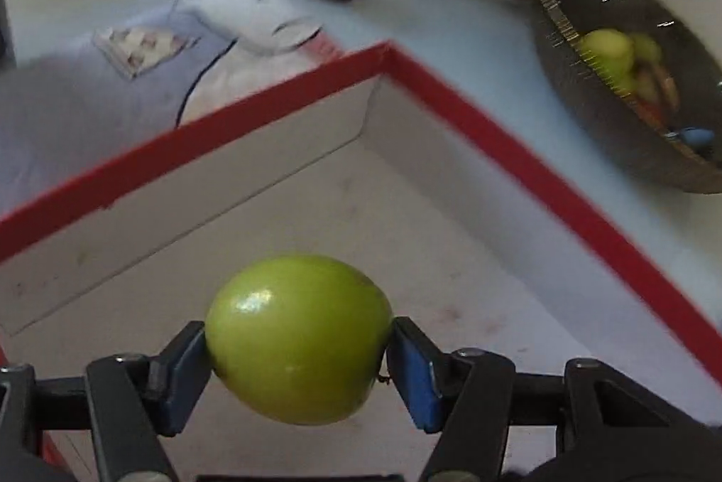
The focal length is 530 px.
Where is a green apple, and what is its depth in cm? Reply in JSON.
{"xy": [297, 330], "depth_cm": 11.5}
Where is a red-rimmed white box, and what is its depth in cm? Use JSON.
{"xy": [361, 160], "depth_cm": 28.9}
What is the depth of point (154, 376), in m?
0.099
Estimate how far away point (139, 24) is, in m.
0.316
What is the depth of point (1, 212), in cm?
22.6
